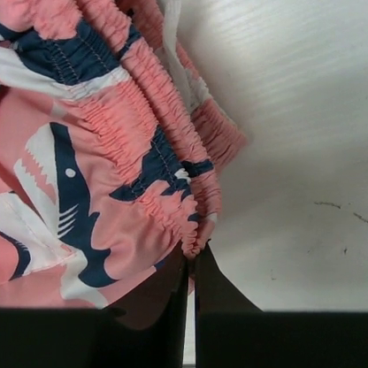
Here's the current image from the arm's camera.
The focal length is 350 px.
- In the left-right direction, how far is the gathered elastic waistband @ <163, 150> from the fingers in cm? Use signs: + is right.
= -1.1
